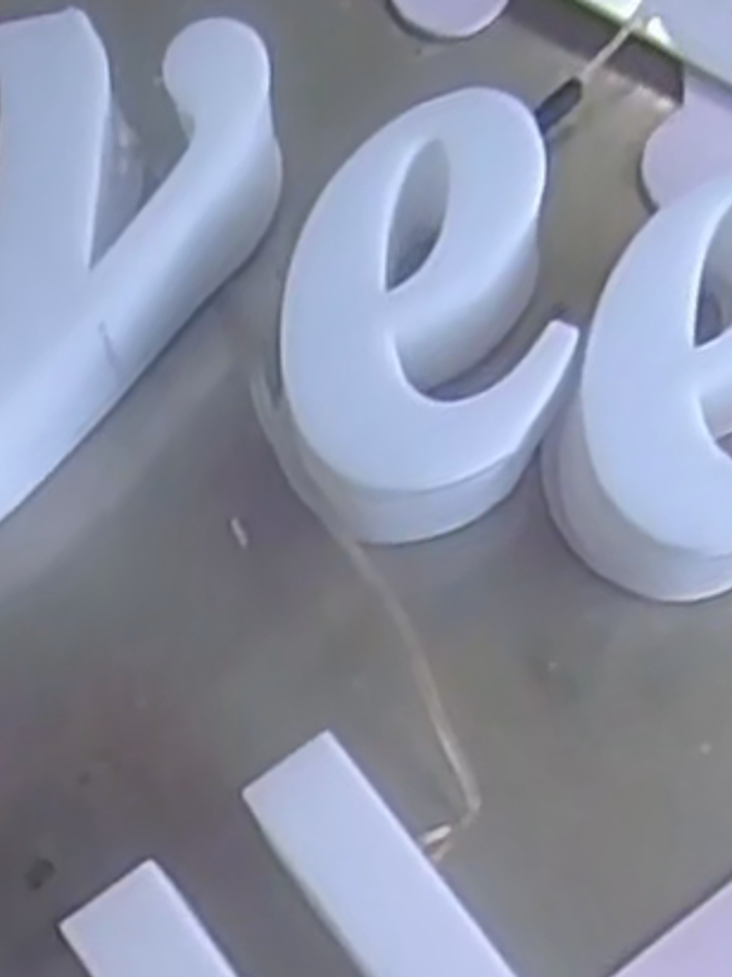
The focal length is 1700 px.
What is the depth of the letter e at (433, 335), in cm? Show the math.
Edge pixels: (489, 88), (371, 544)
Physical span ≈ 10.7 cm
Span in the image = √((489 − 371)² + (544 − 88)²) = 471 px
Distance = focal length × physical span / span in the image = 1700 × 10.7 / 471 = 38.6 cm
